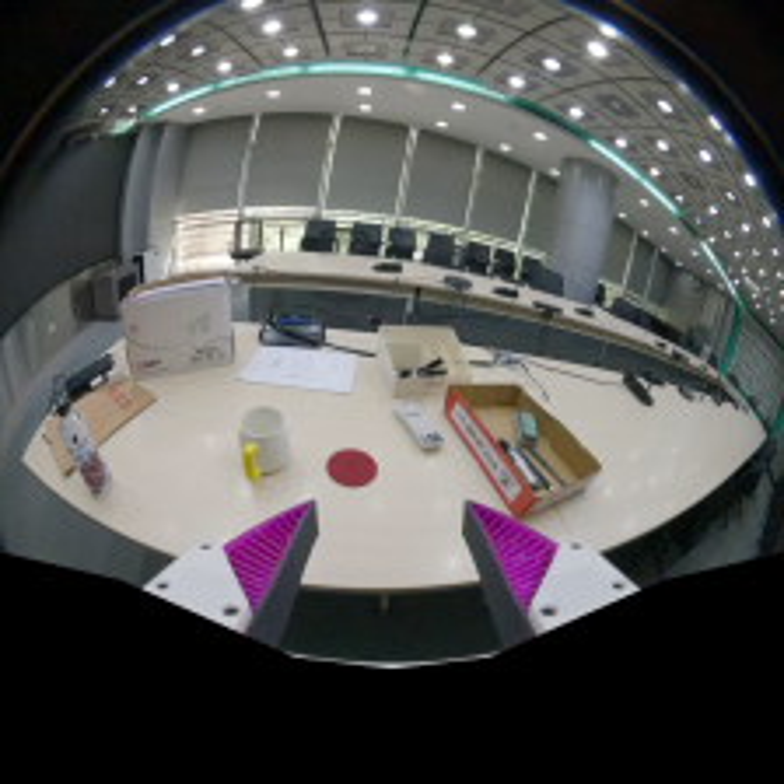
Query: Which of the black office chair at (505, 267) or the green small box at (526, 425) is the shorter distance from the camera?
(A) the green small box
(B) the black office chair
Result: A
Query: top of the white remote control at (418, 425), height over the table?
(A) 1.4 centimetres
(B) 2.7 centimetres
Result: B
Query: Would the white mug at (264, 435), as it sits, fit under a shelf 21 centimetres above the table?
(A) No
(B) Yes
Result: B
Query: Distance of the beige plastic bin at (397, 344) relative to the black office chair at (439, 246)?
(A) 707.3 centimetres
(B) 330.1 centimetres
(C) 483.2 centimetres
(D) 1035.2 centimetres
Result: C
